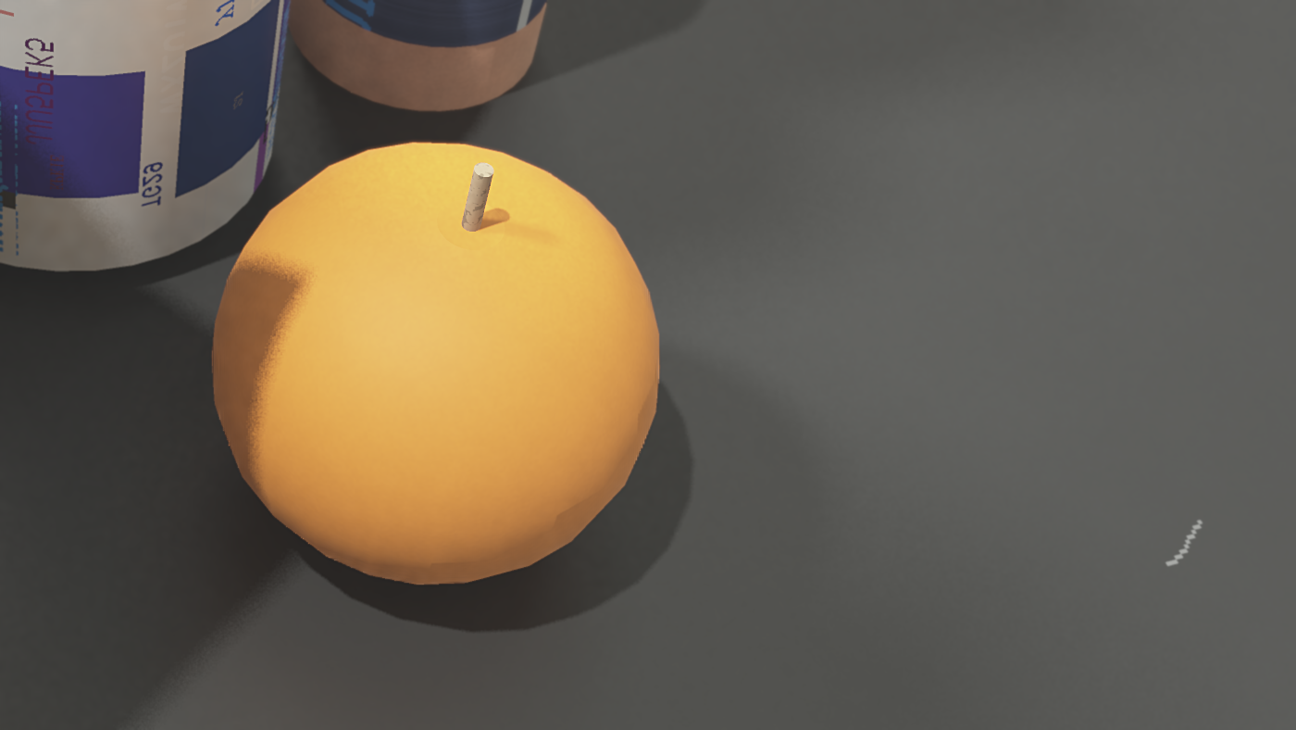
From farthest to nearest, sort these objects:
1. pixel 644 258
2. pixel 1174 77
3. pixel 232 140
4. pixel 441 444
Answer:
pixel 1174 77 → pixel 644 258 → pixel 232 140 → pixel 441 444

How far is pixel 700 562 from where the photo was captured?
1.012 ft

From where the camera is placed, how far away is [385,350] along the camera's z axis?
255mm

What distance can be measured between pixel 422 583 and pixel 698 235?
0.10m

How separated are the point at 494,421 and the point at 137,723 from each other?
65 millimetres

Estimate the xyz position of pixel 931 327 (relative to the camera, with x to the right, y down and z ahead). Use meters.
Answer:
(0.049, -0.006, 0.351)

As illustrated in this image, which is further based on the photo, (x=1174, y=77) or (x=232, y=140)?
(x=1174, y=77)

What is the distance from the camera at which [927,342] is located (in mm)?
348

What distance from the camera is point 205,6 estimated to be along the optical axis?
0.918 feet

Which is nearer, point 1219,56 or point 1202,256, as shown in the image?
point 1202,256

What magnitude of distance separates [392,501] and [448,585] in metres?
0.04

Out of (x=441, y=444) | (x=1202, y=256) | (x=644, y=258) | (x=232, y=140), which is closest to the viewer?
(x=441, y=444)

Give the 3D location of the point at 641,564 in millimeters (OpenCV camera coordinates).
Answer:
(-1, 30, 306)

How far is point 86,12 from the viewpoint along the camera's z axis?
10.64 inches

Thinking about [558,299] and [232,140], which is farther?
[232,140]

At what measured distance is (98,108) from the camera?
284 mm

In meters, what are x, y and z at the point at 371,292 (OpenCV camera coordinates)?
(-0.035, -0.009, 0.257)

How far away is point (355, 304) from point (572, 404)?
0.099ft

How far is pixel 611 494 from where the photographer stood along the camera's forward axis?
0.916 ft

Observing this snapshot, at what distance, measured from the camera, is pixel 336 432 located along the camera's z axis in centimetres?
25.7

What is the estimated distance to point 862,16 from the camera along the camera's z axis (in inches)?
15.75

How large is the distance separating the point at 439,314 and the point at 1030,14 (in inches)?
7.82

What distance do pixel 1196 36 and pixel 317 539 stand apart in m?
0.23
